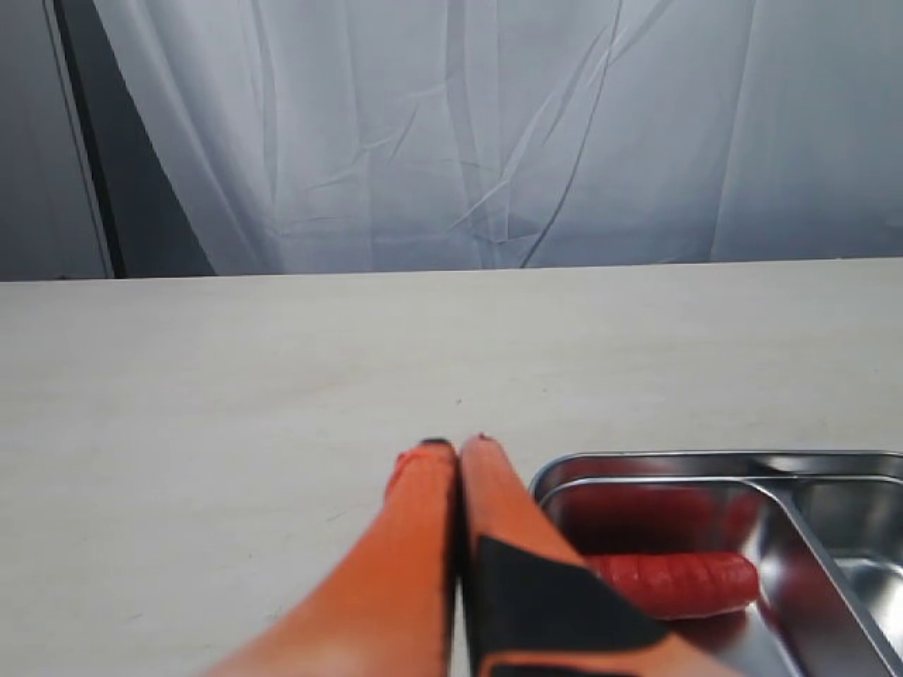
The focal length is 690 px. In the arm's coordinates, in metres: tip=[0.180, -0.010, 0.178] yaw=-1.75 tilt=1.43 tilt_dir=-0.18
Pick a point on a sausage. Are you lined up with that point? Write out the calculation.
Sausage: at (687, 584)
Spot straight below the gripper: below the image
Gap right in the image ≈ 0.118 m
Gap up in the image ≈ 0.131 m
Image right, in the arm's axes = (cos(yaw), sin(yaw)) = (cos(-1.75), sin(-1.75)) = (-0.178, -0.984)
Image up, in the arm's axes = (-sin(yaw), cos(yaw)) = (0.984, -0.178)
Move = gap right × image right + gap up × image up = 0.118 × (-0.178, -0.984) + 0.131 × (0.984, -0.178) = (0.108, -0.139) m
Target = tip + move = (0.180, -0.010) + (0.108, -0.139) = (0.288, -0.149) m
Distance to move = √(0.108² + (-0.139)²) = 0.176 m
Lined up (within 0.02 m)? 0.176 ≥ 0.02, so no
